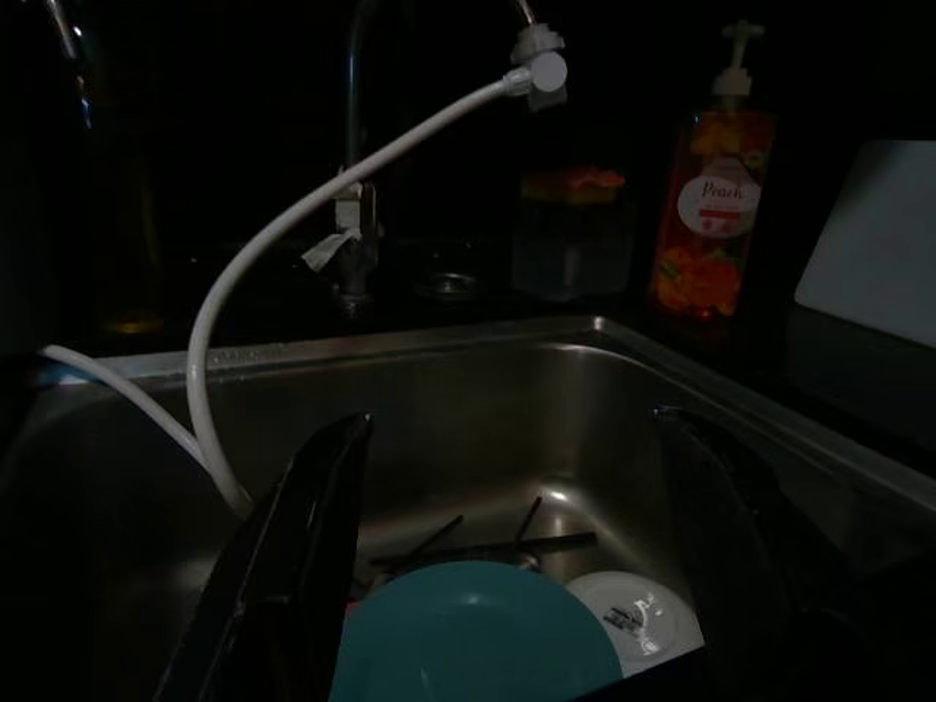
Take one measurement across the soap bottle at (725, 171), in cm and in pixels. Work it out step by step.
True size ≈ 8.6 cm
Opposite edges: (674, 160), (763, 179)
Size in pixels = √((763 - 674)² + (179 - 160)²) = 91 px
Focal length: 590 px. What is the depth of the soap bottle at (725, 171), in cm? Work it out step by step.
Distance = focal length · true size / size in pixels = 590 · 8.6 / 91 = 55.8 cm
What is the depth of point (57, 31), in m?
0.407
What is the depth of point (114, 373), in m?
0.455
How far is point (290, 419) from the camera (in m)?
0.529
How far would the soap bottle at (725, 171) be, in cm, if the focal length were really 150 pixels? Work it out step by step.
Distance = focal length · true size / size in pixels = 150 · 8.6 / 91 = 14.2 cm
